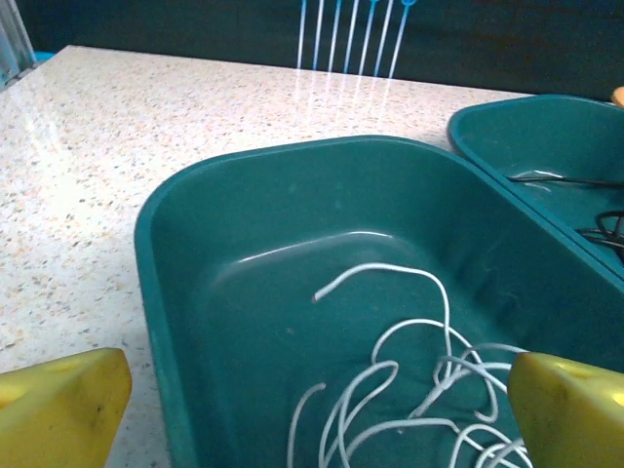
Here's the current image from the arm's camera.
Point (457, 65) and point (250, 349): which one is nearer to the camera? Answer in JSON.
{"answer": "point (250, 349)"}
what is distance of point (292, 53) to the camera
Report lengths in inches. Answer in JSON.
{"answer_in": 17.2}
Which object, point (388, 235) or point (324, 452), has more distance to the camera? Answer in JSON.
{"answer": "point (388, 235)"}
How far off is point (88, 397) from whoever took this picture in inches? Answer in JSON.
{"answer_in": 3.1}
